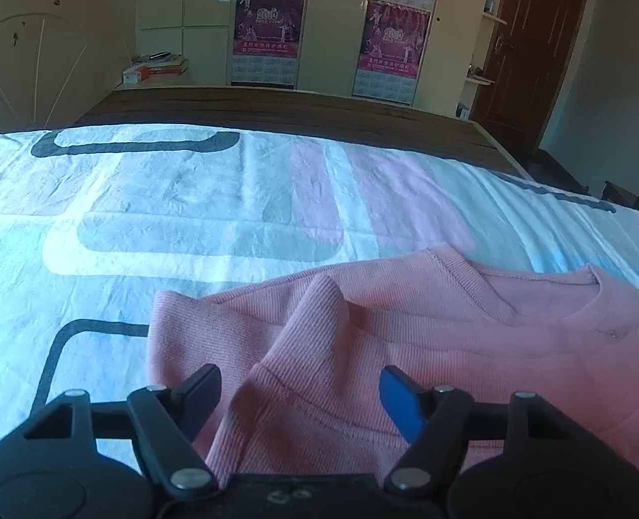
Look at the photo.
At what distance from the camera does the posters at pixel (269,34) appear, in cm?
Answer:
Maybe 190.1 centimeters.
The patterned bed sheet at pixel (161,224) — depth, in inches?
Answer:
I'd estimate 10.3 inches.
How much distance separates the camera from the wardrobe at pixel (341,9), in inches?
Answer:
The camera is 72.0 inches from the wardrobe at pixel (341,9).
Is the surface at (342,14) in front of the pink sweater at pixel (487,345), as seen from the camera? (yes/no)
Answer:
no
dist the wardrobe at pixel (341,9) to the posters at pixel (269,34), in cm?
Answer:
Around 45.2 centimeters.
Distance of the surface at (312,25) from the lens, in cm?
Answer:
The camera is 188.8 centimeters from the surface at (312,25).
